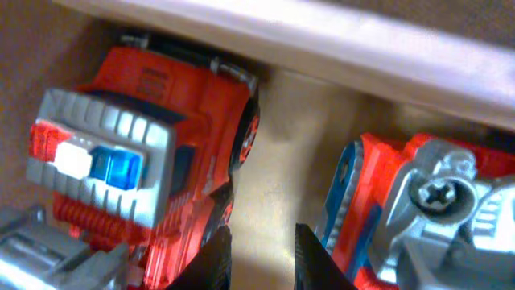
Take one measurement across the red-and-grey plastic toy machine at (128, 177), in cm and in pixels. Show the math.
Real span: about 8.3 cm
Endpoints: (30, 140), (229, 215)
Span in pixels = sqrt((229 - 30)^2 + (215 - 140)^2) = 213 px
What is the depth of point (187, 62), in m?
0.102
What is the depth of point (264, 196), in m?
0.137
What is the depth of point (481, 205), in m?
0.080
